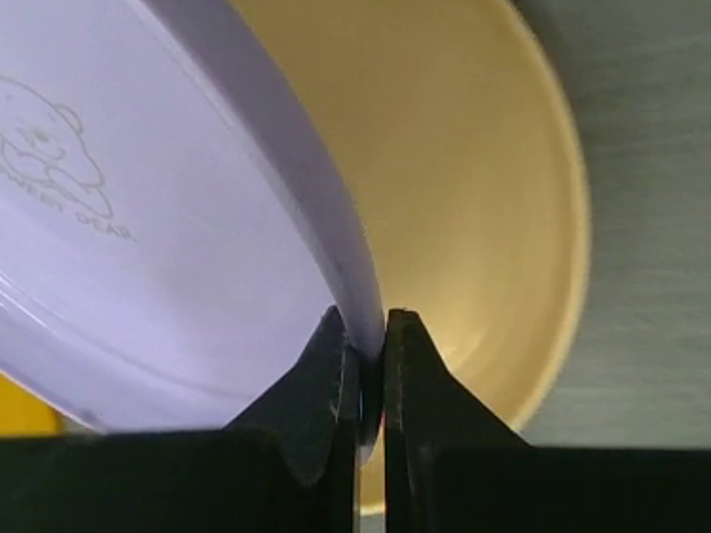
**Question:** Check which of the spot at pixel (611, 399) and the lilac plate @ (31, 141) is farther from the camera.
**Answer:** The spot at pixel (611, 399)

**Question:** Let me know whether the orange-yellow plate @ (446, 141) is farther from the camera than 10 inches. Write 1 for yes and 0 for no.
**Answer:** 0

**Question:** Distance of the lilac plate @ (31, 141) relative to the spot at pixel (355, 361)?
**Answer:** About 3.7 inches

**Question:** Depth comparison between the spot at pixel (691, 243) and the spot at pixel (245, 52): which is farther?
**Answer:** The spot at pixel (691, 243)

**Question:** How much distance separates the camera from the spot at pixel (355, 361)?
**Answer:** About 4.5 inches

